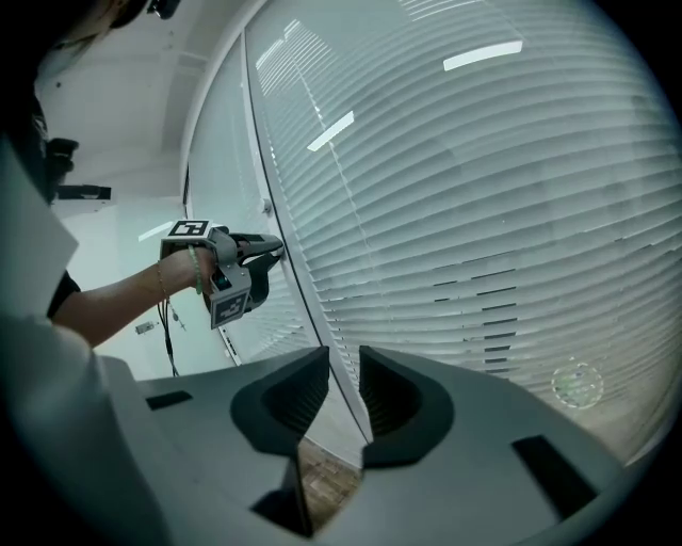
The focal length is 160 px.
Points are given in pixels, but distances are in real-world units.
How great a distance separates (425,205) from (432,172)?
0.043 meters

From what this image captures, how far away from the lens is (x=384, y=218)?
0.218 m

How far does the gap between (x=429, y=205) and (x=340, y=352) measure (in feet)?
1.061

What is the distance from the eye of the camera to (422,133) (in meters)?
0.157

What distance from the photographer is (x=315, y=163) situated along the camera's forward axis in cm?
26.0

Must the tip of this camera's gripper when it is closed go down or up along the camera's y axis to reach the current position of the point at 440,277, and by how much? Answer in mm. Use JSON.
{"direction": "up", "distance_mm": 44}

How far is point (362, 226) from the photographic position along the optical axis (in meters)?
0.240

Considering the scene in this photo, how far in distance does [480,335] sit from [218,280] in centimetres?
35.0

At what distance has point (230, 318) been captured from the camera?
191 mm

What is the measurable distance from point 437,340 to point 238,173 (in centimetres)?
69.3

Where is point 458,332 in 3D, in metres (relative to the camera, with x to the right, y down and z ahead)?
(0.163, 0.086, 0.188)

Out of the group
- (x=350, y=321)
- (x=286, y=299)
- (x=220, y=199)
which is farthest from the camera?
(x=220, y=199)

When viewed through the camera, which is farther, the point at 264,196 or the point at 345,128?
the point at 264,196

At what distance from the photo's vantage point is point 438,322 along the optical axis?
20.4 cm

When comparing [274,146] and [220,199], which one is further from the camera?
[220,199]

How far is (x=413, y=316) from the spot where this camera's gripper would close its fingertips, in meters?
0.164

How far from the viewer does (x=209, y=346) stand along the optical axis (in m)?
1.251

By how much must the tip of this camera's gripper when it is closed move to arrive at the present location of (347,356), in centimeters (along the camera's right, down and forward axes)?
(2.0, 13.2, 21.7)

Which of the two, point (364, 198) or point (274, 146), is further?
point (274, 146)

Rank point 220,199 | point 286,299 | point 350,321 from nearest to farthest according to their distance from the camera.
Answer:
point 350,321 → point 286,299 → point 220,199

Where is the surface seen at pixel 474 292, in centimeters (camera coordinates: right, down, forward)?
(16.8, 2.8, 16.9)

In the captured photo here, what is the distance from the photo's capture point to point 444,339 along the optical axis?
0.202m

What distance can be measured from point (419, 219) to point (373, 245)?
76 mm

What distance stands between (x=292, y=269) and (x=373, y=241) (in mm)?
186

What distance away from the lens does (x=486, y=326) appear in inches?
6.48

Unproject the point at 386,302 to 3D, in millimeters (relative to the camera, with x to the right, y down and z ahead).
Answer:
(70, 49, 246)

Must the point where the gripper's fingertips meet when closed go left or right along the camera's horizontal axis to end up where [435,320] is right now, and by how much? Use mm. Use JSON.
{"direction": "right", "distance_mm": 140}
